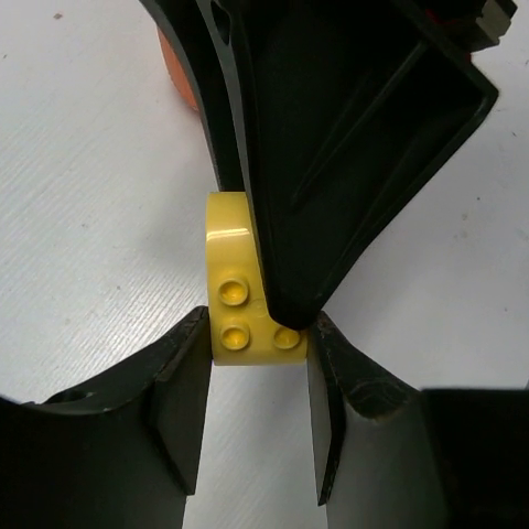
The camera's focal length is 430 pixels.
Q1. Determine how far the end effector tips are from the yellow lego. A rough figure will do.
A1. 0.02 m

